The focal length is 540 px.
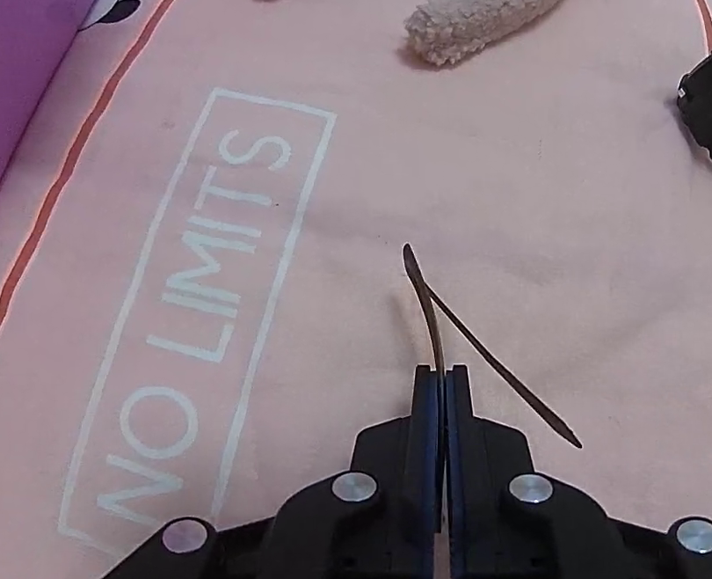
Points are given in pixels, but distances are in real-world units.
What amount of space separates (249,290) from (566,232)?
0.102 meters

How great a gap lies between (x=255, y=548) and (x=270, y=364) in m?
0.075

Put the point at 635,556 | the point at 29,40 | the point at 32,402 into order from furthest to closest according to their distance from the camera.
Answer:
the point at 29,40 → the point at 32,402 → the point at 635,556

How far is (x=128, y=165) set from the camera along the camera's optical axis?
17.2 centimetres

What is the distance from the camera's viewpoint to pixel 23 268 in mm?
158

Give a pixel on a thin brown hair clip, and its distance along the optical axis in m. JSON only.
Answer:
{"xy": [424, 289], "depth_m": 0.157}

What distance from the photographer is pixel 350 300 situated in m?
0.156

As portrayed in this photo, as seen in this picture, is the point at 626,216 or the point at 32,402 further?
the point at 626,216

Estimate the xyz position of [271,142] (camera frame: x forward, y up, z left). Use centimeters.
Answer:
(17.6, 4.9, 2.9)

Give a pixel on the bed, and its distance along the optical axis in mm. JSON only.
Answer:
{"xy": [527, 203], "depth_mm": 169}

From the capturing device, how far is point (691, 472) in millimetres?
135

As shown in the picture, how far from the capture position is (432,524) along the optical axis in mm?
77

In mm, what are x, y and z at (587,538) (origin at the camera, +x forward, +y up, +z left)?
(65, -36, -31)

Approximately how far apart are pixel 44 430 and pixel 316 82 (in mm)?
149

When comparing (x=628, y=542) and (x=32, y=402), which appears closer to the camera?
(x=628, y=542)

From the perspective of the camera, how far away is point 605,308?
15.5cm

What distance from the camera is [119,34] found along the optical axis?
198 millimetres

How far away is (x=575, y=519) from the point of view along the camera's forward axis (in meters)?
0.069

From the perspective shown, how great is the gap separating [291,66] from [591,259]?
0.128 m
